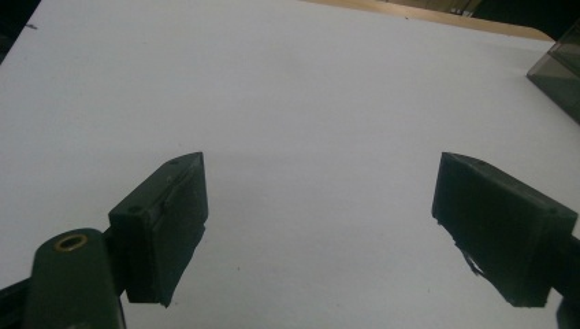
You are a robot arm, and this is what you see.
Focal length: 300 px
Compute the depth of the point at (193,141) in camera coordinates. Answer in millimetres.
191
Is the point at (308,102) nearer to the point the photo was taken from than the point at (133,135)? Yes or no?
No.
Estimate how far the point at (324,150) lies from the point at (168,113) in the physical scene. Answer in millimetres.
111
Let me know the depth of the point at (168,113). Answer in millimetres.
202
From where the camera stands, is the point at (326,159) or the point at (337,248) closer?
point at (337,248)
